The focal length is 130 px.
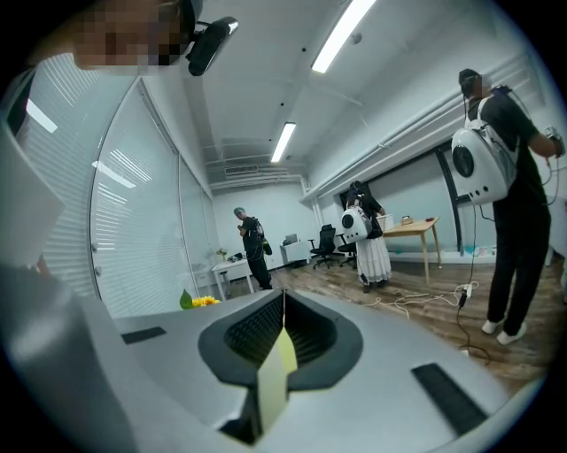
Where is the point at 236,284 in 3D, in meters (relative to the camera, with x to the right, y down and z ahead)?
(-1.173, 1.502, 2.974)

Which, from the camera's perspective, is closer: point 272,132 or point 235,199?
point 272,132

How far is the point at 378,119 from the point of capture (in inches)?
64.03

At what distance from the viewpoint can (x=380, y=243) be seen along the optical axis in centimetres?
143.2

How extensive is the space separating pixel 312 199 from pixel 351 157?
1724 millimetres

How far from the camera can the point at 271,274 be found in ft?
10.574

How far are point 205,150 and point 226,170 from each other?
647 millimetres

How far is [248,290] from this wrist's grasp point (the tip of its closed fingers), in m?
2.850

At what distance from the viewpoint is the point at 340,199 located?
3341mm

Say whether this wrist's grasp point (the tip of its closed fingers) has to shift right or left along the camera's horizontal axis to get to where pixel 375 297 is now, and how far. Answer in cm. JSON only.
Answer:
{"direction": "right", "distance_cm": 108.1}

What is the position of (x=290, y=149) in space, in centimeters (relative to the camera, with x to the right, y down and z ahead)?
(14.2, -185.3, 316.2)

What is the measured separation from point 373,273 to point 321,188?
7.197 ft

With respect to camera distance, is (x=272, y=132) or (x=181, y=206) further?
(x=272, y=132)

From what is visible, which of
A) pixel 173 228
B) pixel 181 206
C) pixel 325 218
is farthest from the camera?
pixel 325 218

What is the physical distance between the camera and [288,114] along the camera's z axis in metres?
2.009

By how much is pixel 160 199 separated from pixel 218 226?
2447 millimetres

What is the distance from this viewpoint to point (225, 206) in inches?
131.30

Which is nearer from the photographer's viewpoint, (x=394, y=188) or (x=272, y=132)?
(x=394, y=188)

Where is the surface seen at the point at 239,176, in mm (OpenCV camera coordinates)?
(-1129, -1163, 3180)

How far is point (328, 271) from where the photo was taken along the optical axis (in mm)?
2606

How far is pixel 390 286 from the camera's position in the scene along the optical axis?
137.3 centimetres

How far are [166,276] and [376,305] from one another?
195.3cm

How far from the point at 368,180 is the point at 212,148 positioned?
348.5 cm

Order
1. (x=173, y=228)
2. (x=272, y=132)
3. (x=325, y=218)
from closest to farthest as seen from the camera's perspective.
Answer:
(x=173, y=228), (x=272, y=132), (x=325, y=218)

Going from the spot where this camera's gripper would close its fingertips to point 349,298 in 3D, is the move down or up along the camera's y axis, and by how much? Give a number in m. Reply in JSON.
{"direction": "down", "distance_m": 0.907}

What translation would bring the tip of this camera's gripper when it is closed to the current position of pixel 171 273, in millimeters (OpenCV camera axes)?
(-868, 344, 711)

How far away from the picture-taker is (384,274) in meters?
1.391
